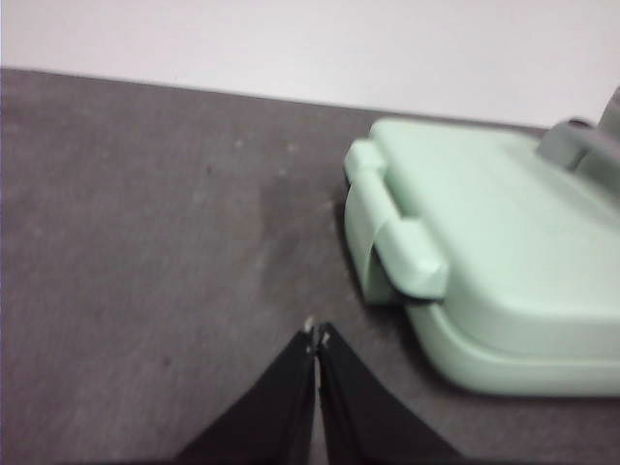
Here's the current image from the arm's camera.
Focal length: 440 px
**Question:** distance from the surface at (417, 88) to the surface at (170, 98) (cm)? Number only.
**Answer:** 37.8

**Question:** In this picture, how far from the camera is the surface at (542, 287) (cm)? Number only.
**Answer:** 21.6

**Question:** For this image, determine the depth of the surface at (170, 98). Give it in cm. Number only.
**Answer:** 60.3

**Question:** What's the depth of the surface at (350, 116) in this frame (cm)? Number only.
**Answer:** 65.6

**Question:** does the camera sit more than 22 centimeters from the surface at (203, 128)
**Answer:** yes

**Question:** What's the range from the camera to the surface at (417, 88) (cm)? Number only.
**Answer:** 70.9

